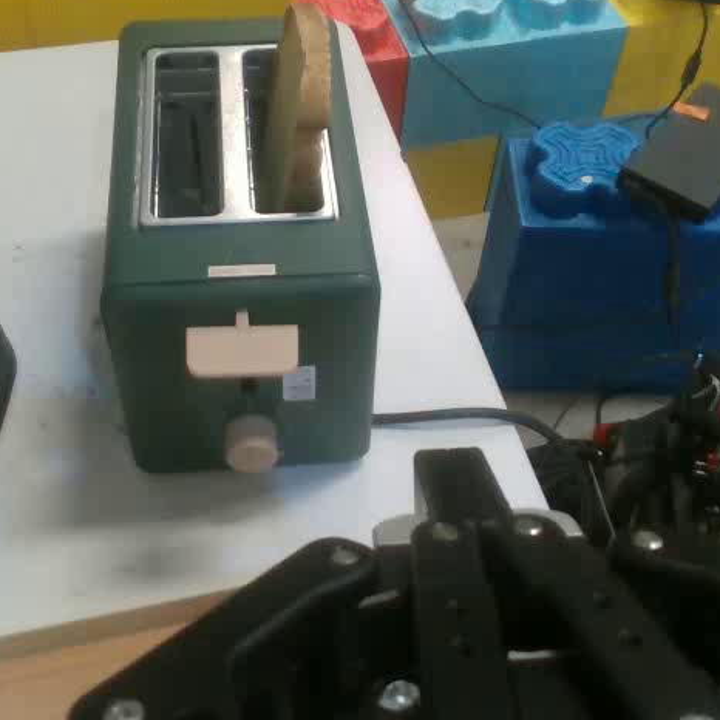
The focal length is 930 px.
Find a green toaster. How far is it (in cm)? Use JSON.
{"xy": [241, 309], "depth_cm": 42.1}
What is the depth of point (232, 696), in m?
0.105
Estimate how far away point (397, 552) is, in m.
0.144
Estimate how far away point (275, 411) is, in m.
0.484
